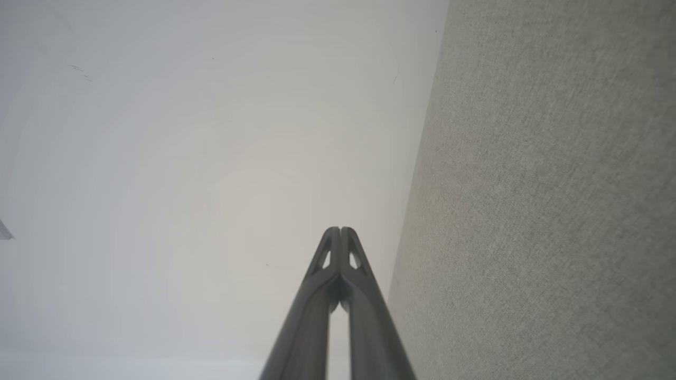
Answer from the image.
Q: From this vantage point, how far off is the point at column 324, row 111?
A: 479 millimeters.
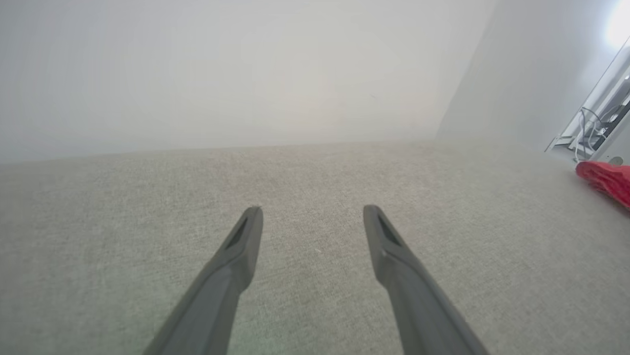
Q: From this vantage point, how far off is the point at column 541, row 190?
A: 302 millimeters.
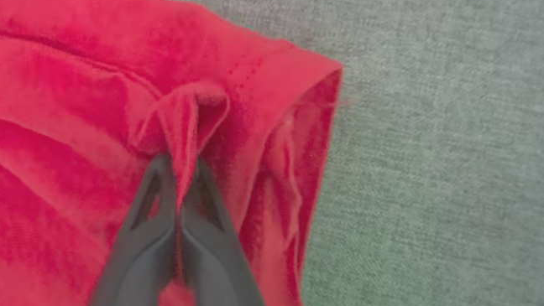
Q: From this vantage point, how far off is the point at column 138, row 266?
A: 68 millimeters.
